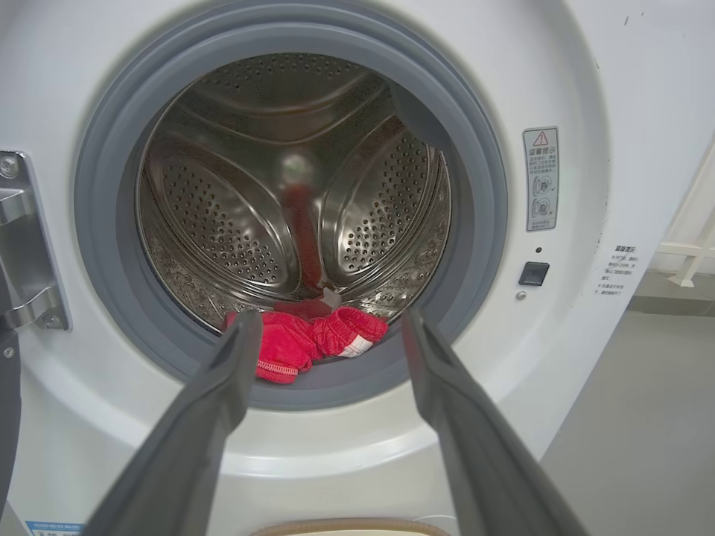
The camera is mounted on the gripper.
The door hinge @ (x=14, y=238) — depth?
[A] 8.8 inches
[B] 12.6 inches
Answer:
[A]
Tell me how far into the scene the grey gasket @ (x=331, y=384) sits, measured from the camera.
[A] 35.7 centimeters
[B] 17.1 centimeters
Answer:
[A]
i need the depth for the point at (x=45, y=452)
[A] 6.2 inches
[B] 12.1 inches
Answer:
[B]
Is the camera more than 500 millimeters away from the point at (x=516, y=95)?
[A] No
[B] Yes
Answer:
[A]
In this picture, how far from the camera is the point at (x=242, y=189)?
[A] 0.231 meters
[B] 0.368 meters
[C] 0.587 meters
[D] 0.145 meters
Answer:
[C]
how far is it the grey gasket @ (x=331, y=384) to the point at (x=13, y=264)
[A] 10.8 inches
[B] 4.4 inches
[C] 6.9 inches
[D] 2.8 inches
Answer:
[A]
